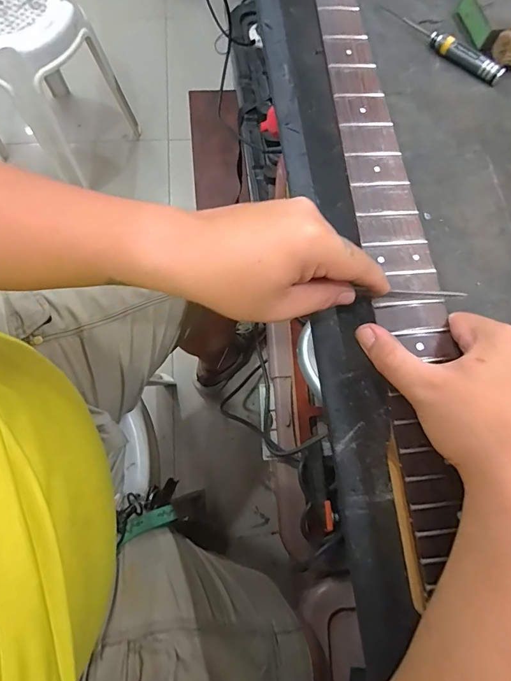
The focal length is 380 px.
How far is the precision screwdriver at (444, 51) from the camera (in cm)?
43.2
